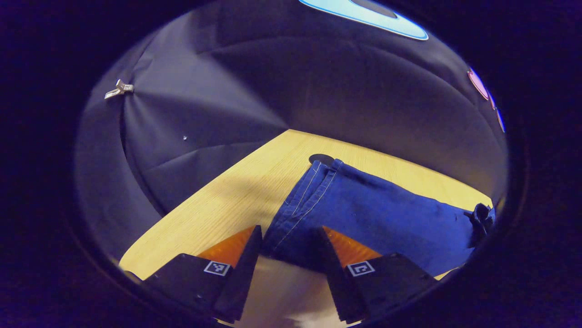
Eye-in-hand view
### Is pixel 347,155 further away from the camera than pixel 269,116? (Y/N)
N

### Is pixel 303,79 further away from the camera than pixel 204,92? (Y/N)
N

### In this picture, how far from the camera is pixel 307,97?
about 11.9 inches

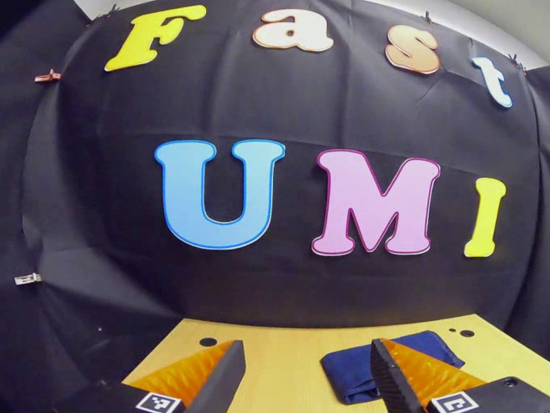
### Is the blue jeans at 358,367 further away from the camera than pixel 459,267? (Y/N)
N

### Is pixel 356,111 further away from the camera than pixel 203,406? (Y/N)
Y

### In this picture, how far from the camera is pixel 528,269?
about 23.4 inches

